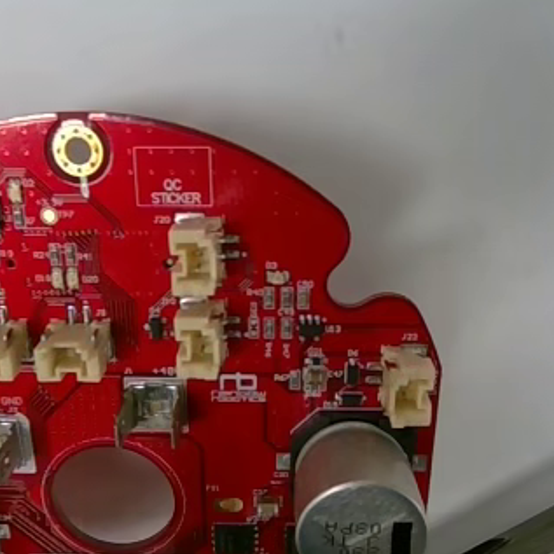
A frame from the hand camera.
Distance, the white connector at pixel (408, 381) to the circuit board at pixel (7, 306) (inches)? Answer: 2.1 inches
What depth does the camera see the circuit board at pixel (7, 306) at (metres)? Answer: 0.092 metres
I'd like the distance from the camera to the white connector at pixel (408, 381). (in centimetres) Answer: 9.1 centimetres
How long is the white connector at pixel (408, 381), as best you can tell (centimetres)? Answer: 1.1 centimetres
